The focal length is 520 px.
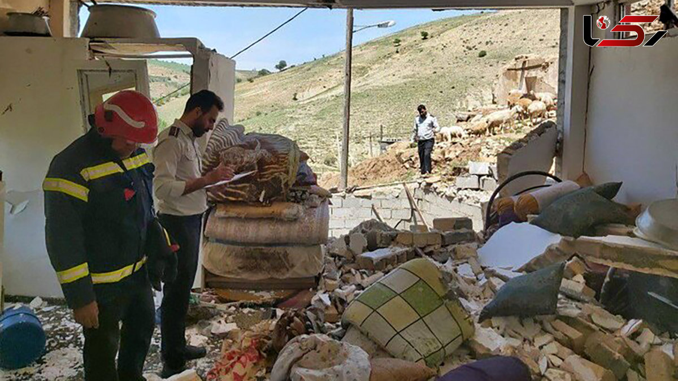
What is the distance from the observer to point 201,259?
162 inches

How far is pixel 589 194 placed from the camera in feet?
13.8

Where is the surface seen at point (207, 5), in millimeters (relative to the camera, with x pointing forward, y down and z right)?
(5676, -2014, -1430)

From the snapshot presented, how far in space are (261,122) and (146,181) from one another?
19.4 metres

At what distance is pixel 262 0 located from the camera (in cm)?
549

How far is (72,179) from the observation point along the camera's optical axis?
2.09 metres

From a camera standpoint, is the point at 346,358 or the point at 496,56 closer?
the point at 346,358

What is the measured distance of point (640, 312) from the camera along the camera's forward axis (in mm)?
3225

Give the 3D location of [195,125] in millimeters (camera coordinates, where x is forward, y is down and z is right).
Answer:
(3043, -381, -836)

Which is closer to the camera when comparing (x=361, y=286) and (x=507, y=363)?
(x=507, y=363)

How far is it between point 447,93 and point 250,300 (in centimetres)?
2062

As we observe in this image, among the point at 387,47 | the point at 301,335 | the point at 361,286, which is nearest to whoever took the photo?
the point at 301,335

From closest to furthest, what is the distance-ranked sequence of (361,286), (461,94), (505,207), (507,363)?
1. (507,363)
2. (361,286)
3. (505,207)
4. (461,94)

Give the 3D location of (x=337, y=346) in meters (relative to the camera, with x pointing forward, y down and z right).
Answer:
(2.65, 0.79, -0.01)

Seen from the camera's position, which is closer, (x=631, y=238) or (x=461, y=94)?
(x=631, y=238)

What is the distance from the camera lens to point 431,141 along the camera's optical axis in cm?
1078

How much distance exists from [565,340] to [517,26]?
29.5 m

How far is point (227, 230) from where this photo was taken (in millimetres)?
3887

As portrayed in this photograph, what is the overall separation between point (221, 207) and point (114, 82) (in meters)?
1.51

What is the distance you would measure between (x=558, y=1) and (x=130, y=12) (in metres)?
4.61

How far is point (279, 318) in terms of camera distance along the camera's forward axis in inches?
136

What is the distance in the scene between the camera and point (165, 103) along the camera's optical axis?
41.8 feet

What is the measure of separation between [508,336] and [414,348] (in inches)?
26.4
